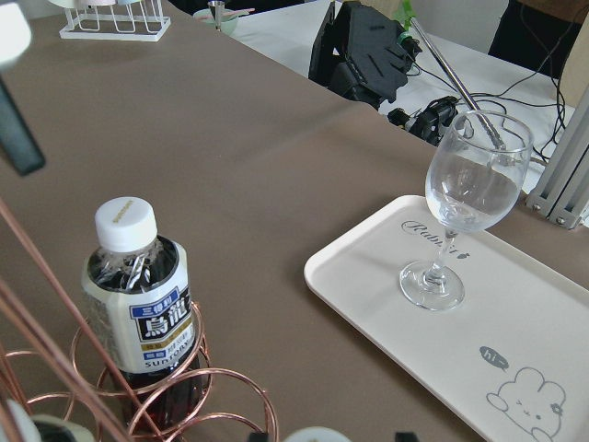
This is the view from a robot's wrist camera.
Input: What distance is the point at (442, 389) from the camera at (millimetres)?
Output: 383
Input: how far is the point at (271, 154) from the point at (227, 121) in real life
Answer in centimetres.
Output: 13
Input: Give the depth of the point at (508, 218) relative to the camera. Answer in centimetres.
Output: 55
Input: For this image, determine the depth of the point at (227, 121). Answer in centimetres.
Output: 72
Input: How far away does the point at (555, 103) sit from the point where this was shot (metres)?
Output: 1.04
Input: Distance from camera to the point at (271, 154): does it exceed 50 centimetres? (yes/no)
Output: yes
